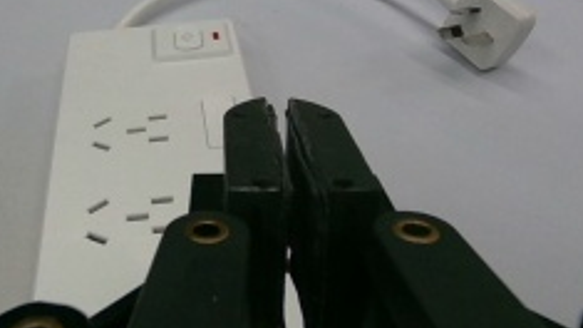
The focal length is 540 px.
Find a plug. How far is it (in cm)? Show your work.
Pixel: (487, 26)
Endpoints: (455, 2), (516, 48)
Apparent size = √((516 - 455)² + (48 - 2)²) = 76 px
True size ≈ 3.8 cm
Depth = focal length · true size / apparent size = 540 · 3.8 / 76 = 27.0 cm
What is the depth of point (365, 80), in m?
0.282
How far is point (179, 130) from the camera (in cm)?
22.3
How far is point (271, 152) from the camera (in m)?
0.086
